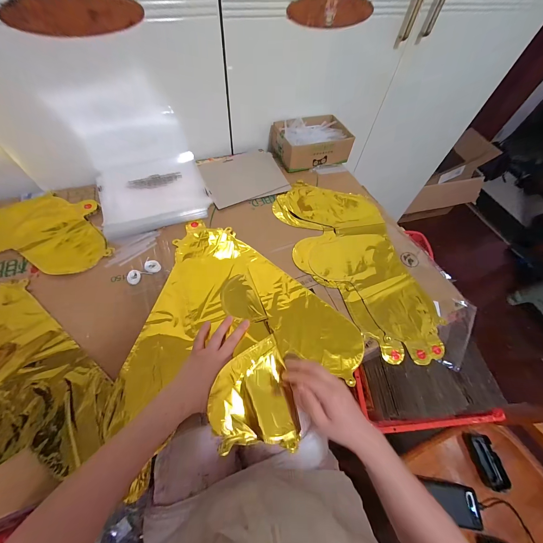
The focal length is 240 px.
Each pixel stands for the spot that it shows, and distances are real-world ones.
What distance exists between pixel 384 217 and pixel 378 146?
441 mm

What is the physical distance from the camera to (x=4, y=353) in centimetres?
36.2

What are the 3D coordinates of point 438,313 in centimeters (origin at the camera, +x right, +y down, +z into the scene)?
(31.5, 7.9, 44.7)

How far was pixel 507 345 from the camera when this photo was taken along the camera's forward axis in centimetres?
83.9

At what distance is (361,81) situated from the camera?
26.34 inches

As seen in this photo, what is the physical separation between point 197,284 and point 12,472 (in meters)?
0.328

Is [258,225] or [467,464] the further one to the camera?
[467,464]

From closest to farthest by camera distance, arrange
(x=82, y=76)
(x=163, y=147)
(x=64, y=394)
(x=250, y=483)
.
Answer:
(x=64, y=394), (x=250, y=483), (x=82, y=76), (x=163, y=147)

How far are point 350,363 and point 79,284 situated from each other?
0.494 meters

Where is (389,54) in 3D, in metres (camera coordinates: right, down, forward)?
(0.306, -0.564, 0.616)

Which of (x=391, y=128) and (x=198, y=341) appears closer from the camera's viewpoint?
(x=198, y=341)

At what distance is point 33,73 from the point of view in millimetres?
409

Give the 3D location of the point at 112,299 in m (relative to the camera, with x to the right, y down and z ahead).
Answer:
(-0.282, 0.050, 0.419)

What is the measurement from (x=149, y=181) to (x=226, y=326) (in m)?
0.401

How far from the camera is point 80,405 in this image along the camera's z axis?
0.334 meters

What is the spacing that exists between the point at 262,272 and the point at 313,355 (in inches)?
6.97

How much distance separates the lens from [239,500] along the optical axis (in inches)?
14.36

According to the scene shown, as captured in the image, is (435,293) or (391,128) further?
(391,128)

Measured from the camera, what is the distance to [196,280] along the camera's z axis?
445 millimetres

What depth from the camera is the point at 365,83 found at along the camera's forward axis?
674 millimetres

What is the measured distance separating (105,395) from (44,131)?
21.13 inches

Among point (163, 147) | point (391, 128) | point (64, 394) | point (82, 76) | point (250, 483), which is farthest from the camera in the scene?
point (391, 128)

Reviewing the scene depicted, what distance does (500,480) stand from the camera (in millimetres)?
605
